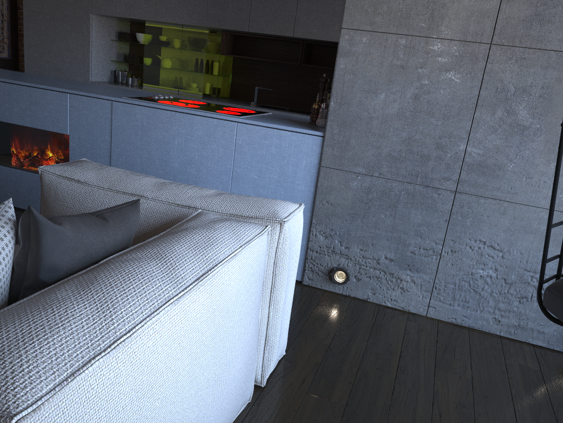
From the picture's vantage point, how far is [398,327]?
7.78 feet

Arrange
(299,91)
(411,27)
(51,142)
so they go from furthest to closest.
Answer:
(299,91) → (51,142) → (411,27)

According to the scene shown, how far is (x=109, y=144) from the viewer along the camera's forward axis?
9.56 ft

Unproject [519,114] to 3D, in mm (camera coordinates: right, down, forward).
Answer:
(1055, -441, 2159)

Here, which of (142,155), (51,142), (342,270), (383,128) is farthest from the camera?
(51,142)

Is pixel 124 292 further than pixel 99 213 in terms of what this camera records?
No

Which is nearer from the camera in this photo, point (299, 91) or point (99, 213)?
point (99, 213)

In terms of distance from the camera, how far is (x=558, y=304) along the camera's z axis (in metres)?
1.25

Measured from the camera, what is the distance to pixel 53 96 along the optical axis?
2.96 m

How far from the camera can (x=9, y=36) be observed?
638 cm

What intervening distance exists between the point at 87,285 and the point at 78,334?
180 mm

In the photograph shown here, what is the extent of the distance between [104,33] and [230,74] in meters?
1.51

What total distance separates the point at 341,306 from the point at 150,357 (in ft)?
5.50

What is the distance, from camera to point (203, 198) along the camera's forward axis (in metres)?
1.75

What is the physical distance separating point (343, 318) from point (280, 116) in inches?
51.4

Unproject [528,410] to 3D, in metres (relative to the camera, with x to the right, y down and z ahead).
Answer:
(0.95, 0.75, 1.87)

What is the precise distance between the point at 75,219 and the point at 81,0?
5085mm

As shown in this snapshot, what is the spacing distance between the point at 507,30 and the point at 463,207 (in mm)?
799

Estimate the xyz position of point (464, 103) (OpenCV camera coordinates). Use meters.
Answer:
(0.83, -0.51, 2.22)

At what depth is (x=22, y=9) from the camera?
6.45m

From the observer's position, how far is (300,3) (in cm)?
459

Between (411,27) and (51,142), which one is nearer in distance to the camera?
(411,27)

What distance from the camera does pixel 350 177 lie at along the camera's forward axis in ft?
8.11
